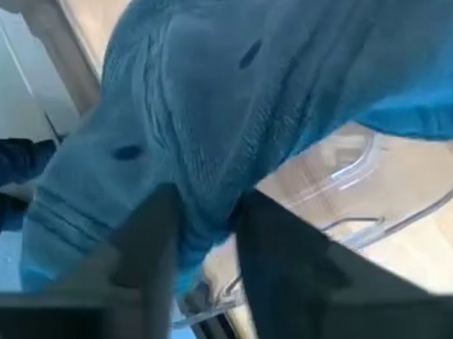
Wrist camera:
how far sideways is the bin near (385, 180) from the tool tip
right: 12.5 centimeters
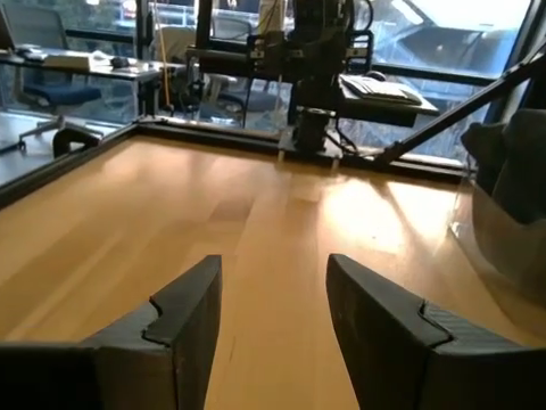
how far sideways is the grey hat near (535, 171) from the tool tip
right: 28.7 centimeters
